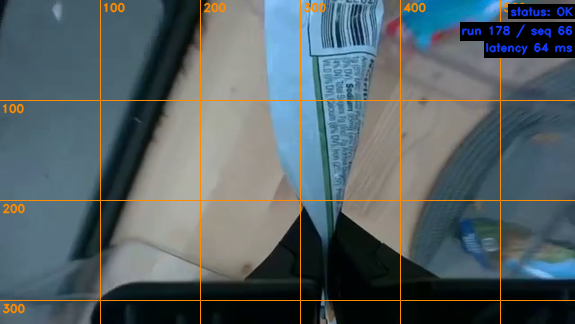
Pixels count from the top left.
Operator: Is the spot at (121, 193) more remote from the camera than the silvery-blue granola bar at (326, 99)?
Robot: yep
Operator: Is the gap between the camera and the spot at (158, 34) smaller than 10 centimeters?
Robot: nope
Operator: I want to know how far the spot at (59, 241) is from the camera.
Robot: The depth is 26.2 centimeters.
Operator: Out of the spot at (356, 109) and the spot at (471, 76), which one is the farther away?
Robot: The spot at (471, 76), it's more distant.
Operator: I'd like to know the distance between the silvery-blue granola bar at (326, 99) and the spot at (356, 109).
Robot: approx 0.9 centimeters
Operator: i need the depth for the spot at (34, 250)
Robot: 27.0 centimeters or so.
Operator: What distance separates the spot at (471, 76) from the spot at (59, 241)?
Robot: My estimate is 37.7 centimeters.
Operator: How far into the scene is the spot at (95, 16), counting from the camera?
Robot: 23.3 centimeters, roughly.
